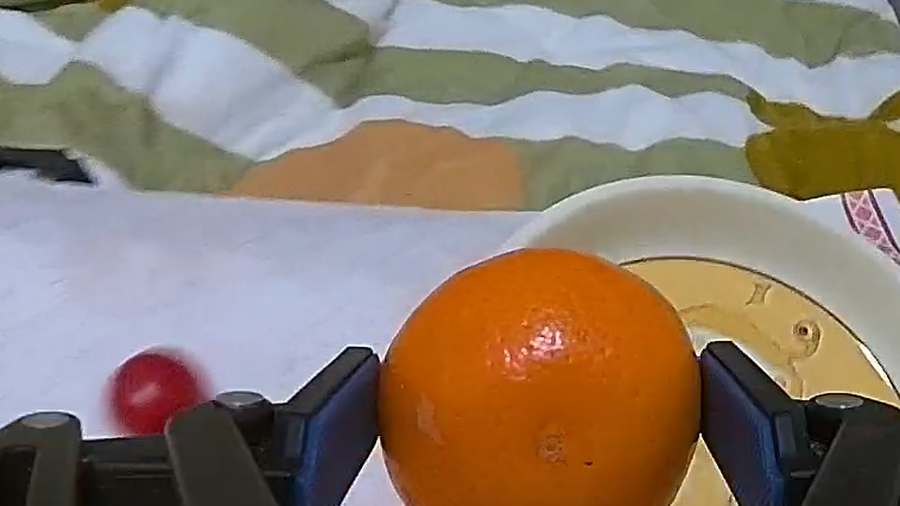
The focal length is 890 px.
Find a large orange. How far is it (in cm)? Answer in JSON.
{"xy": [540, 389], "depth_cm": 12.6}
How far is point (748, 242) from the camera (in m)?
0.337
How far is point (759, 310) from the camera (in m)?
0.331
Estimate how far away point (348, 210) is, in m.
0.360
